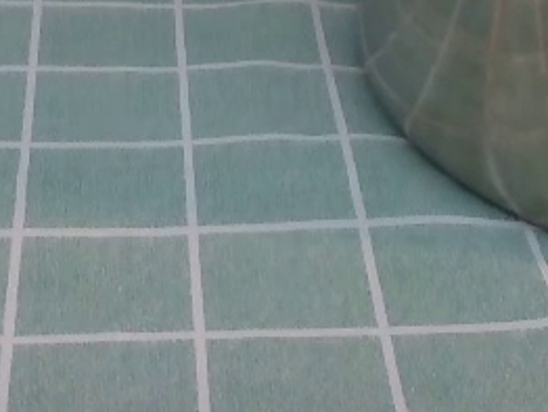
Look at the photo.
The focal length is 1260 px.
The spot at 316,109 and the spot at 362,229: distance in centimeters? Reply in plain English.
Around 6.1 centimetres.

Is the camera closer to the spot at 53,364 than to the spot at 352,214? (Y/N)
Y

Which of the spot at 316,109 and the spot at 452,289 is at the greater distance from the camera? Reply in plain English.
It would be the spot at 316,109.

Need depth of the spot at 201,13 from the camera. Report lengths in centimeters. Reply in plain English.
Somewhere near 46.1 centimetres.

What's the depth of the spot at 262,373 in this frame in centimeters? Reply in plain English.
32.7 centimetres.

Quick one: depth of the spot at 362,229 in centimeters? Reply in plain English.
Roughly 37.4 centimetres.

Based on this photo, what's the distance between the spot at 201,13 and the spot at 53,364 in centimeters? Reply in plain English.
About 17.7 centimetres.

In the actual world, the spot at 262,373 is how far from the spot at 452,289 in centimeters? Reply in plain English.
Somewhere around 6.4 centimetres.

